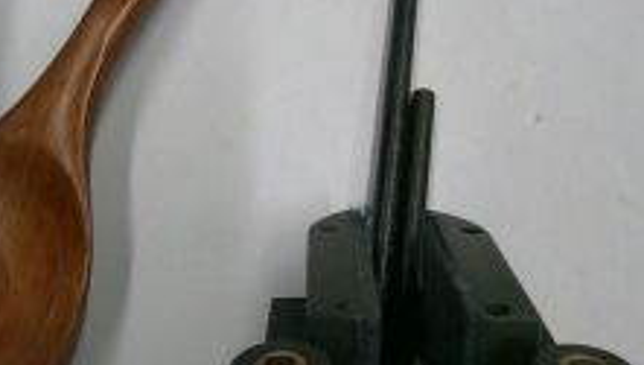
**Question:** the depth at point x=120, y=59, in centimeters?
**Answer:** 13.0 centimeters or so.

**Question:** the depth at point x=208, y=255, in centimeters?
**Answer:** 11.6 centimeters or so.

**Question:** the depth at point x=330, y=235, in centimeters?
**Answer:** 9.1 centimeters or so.

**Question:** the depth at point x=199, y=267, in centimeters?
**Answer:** 11.6 centimeters or so.

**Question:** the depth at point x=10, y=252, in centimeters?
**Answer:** 10.5 centimeters or so.

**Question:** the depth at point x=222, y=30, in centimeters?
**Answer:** 13.2 centimeters or so.

